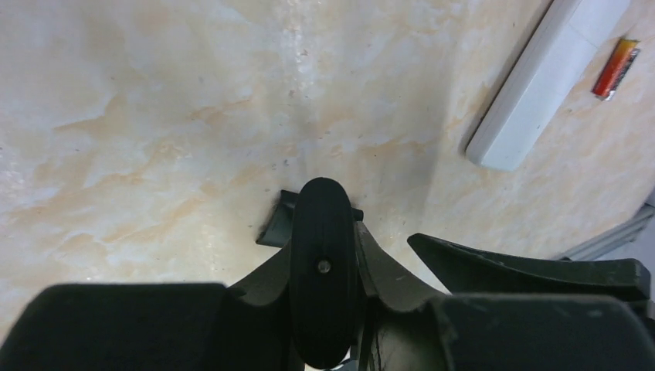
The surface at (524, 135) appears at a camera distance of 23.8 cm.
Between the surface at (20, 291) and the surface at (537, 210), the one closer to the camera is the surface at (20, 291).
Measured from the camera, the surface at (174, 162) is 15.6 cm away.
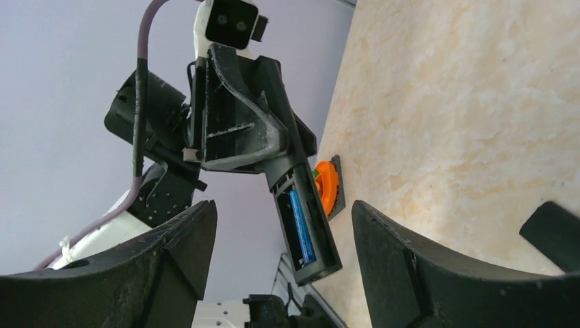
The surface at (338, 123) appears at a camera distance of 68.2 cm.
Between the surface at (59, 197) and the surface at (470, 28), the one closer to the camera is the surface at (470, 28).
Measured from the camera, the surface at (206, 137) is 22.2 cm away.
